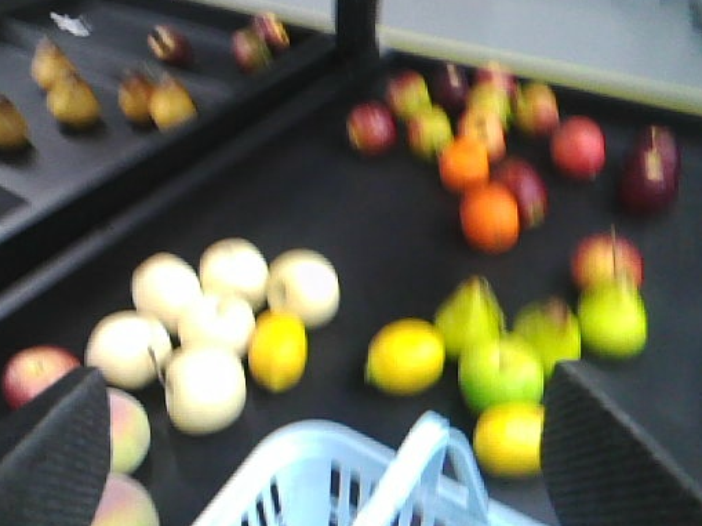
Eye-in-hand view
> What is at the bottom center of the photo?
It is a pale blue plastic basket with slots and a handle.
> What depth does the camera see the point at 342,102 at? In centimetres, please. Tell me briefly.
117.8 centimetres from the camera.
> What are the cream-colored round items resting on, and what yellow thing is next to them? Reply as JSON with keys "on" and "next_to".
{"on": "black surface", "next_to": "lemon"}
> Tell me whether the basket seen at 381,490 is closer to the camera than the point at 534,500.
Yes
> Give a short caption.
Assorted fruit on a dark surface
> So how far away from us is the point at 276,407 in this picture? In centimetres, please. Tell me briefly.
The camera is 72.1 centimetres from the point at 276,407.
